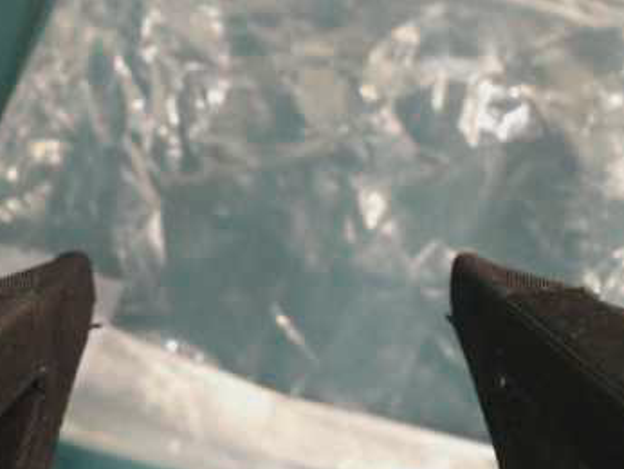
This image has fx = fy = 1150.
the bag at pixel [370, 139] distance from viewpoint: 38.0 centimeters
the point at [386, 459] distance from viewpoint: 33.4 centimeters
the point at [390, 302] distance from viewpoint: 35.8 centimeters
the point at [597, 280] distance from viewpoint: 36.7 centimeters
